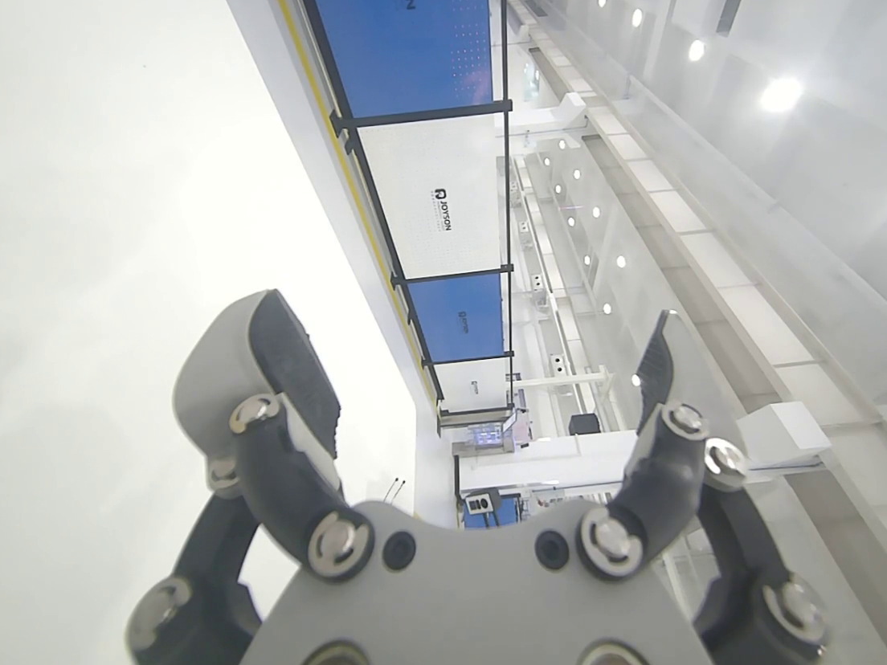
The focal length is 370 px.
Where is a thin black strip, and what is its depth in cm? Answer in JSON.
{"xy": [491, 108], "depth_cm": 207.6}
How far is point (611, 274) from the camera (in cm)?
514.1
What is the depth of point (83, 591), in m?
0.17
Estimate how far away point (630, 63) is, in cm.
447.7
